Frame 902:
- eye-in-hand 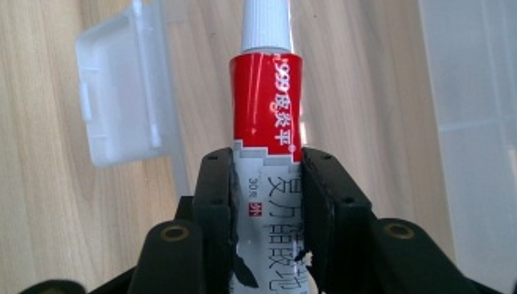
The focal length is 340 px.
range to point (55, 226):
21.3 centimeters
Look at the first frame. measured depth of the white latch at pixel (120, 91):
16.4 centimeters
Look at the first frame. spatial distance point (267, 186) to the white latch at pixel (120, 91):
10.8 centimeters
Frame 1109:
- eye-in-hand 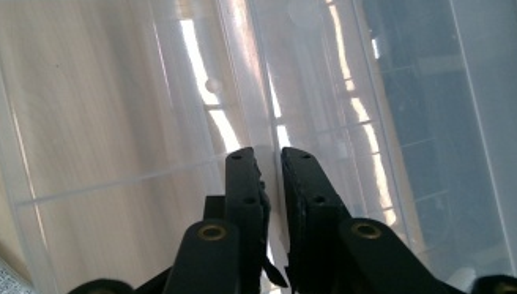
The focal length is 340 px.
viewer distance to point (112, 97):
25.4 centimeters
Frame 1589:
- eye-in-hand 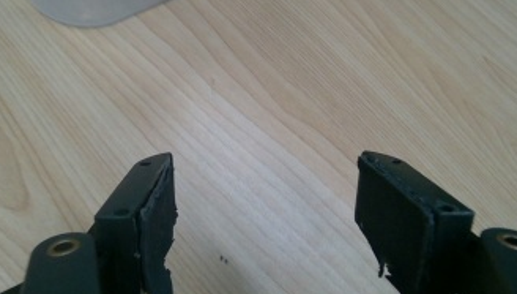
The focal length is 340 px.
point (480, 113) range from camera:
23.3 centimeters
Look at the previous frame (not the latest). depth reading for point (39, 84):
23.6 centimeters
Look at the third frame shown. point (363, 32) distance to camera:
23.3 centimeters
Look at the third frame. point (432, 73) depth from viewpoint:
23.6 centimeters
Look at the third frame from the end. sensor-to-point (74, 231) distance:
21.6 centimeters
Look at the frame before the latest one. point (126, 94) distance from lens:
25.9 centimeters
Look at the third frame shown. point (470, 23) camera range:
27.7 centimeters
